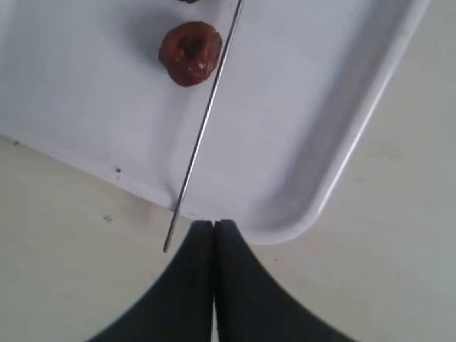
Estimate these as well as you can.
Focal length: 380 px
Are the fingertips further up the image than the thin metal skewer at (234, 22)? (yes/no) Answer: No.
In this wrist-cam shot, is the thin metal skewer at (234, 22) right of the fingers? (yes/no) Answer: yes
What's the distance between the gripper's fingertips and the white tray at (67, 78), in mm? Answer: Estimated at 120 mm.
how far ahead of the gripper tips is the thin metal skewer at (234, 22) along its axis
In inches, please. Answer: The thin metal skewer at (234, 22) is 3.3 in ahead.
